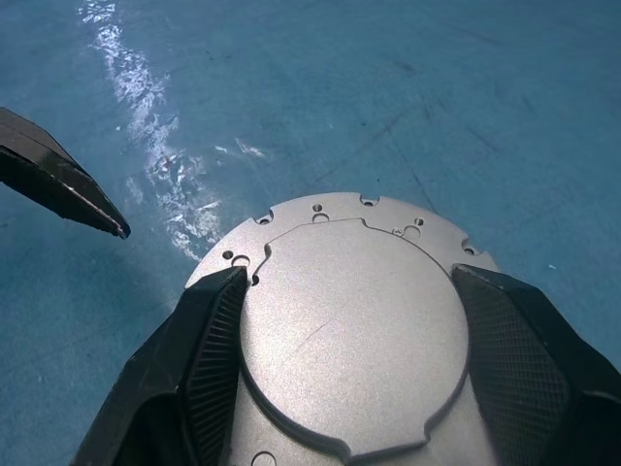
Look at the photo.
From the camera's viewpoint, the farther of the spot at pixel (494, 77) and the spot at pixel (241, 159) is the spot at pixel (494, 77).
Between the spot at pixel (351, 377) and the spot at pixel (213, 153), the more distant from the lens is the spot at pixel (213, 153).
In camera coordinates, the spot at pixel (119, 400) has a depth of 6 centimetres.
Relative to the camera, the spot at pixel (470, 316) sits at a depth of 9 centimetres.
